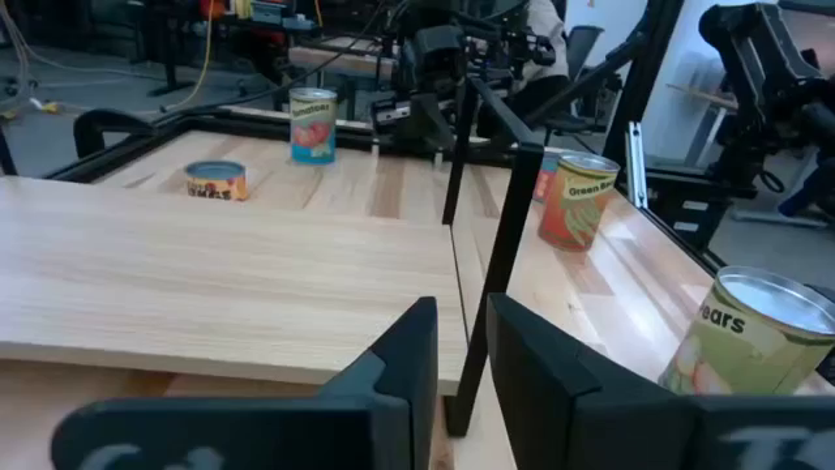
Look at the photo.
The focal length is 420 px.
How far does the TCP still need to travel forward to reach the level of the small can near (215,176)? 36.9 cm
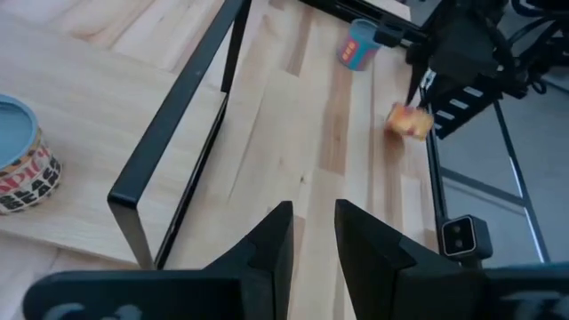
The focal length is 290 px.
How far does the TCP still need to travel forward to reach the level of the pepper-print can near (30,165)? 7.6 cm
